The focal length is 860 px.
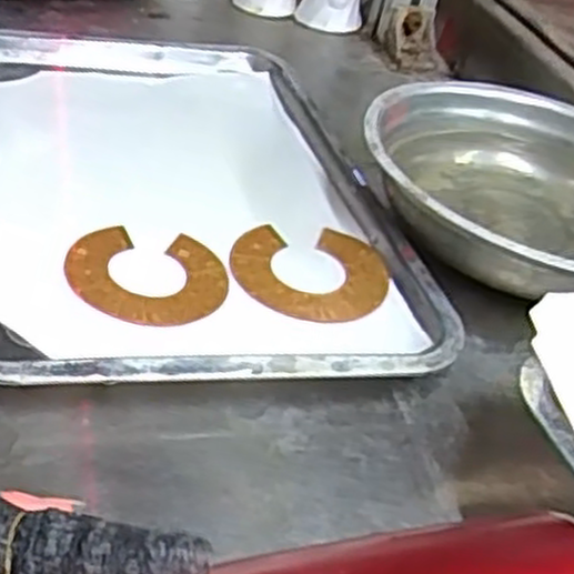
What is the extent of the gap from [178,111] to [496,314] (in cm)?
26.1

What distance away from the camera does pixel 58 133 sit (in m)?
0.535

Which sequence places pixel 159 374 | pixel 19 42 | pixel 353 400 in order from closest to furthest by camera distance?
pixel 159 374 < pixel 353 400 < pixel 19 42

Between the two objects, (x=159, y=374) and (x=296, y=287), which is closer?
(x=159, y=374)

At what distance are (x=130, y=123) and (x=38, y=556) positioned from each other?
43.9cm

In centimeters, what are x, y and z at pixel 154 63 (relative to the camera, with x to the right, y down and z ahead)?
(-9.8, -16.7, 62.9)

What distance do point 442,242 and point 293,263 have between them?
0.268 ft

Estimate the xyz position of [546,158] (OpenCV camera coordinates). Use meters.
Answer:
(0.169, -0.086, 0.595)

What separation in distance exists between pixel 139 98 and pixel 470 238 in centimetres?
26.7

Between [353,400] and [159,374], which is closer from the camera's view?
[159,374]

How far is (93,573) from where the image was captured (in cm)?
17.9

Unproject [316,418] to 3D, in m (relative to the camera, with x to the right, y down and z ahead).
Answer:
(0.013, 0.059, 0.401)

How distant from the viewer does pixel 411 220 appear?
19.46 inches

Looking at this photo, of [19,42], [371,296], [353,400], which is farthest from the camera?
[19,42]

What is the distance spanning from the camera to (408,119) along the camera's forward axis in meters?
0.580

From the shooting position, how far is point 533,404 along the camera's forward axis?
1.166 ft

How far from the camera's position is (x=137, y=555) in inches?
7.08

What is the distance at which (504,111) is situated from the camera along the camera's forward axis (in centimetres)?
60.8

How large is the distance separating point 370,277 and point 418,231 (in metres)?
0.040

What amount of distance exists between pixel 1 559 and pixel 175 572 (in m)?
0.036

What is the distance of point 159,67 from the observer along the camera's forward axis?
24.90 inches

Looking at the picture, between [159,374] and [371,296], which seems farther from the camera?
[371,296]

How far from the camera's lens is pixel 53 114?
0.548 meters
